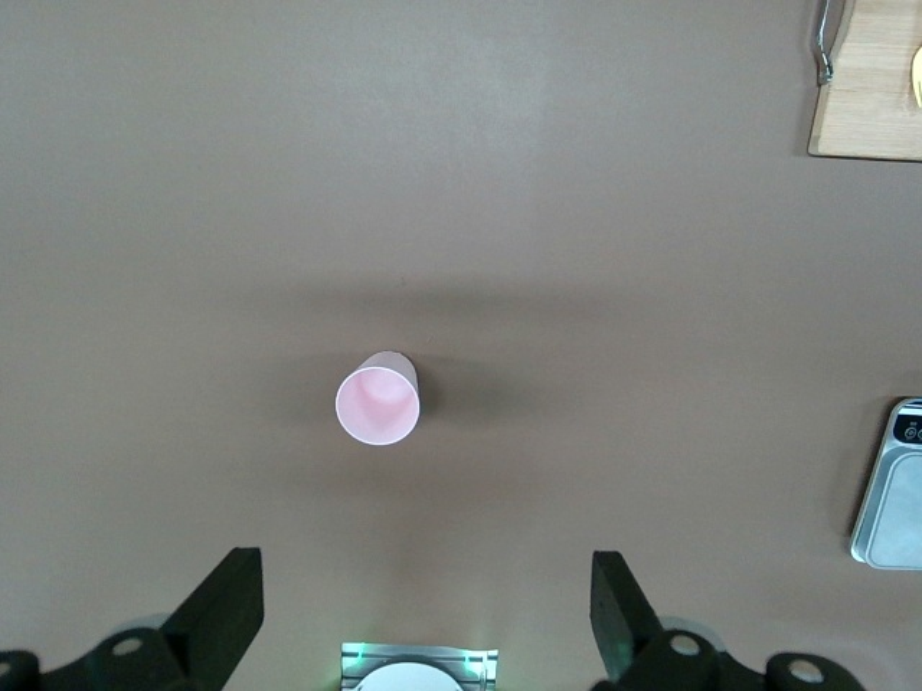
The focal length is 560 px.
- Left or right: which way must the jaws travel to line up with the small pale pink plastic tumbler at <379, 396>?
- Easy: left.
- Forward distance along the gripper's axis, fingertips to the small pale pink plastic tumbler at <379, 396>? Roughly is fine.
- Still 41 cm.
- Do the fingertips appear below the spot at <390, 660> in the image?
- No.
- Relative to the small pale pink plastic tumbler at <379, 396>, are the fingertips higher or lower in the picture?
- The fingertips are lower in the picture.
